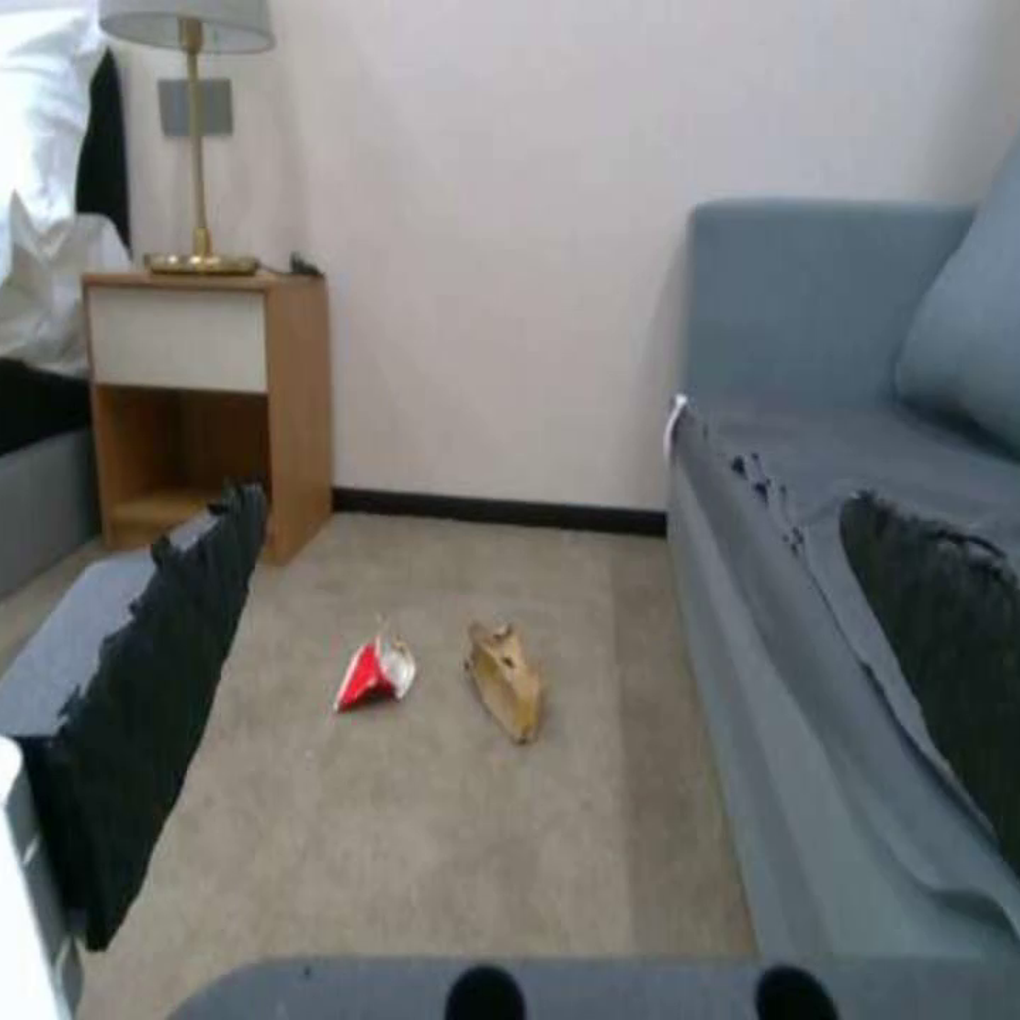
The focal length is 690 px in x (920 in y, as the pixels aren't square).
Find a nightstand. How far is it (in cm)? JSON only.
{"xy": [196, 412], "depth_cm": 166.5}
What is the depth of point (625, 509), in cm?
166.6
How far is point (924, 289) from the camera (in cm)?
132.8
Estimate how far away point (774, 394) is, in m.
1.403
